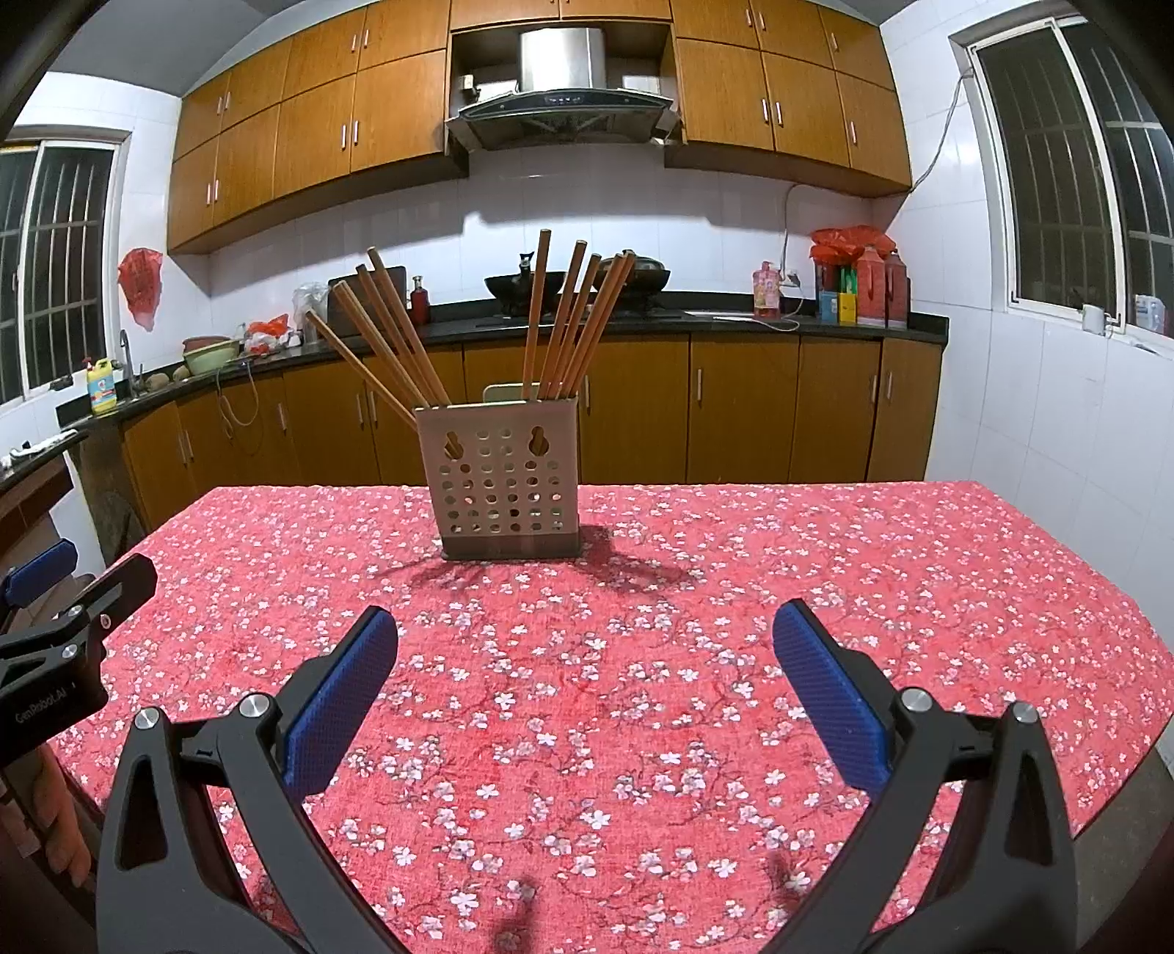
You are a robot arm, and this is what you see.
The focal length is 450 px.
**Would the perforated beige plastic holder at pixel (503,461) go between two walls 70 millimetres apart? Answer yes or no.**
No

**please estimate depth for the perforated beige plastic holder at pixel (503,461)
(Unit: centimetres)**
It's 35.9 centimetres away.

